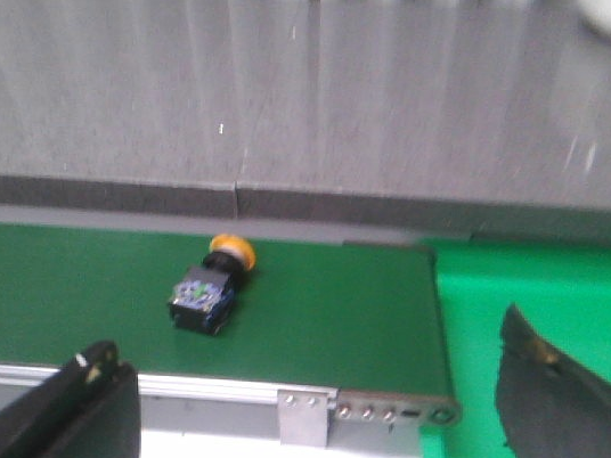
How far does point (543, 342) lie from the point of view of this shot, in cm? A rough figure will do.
10cm.

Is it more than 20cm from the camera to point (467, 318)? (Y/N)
Y.

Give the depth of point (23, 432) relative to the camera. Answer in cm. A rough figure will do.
8cm.

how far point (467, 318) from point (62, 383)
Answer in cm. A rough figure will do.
47cm.

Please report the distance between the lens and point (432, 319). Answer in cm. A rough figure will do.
43cm.

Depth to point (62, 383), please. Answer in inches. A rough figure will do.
4in.

